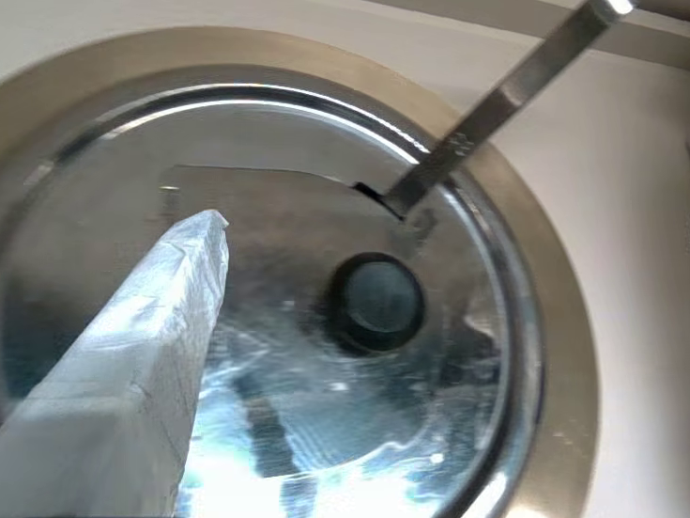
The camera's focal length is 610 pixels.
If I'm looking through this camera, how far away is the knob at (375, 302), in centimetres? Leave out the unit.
25.3
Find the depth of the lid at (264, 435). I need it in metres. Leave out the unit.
0.234
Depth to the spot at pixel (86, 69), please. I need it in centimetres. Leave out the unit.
27.7
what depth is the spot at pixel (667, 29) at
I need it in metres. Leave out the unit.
0.387
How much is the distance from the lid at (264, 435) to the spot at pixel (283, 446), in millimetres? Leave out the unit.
8
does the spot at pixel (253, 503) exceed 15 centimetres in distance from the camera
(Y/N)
Y
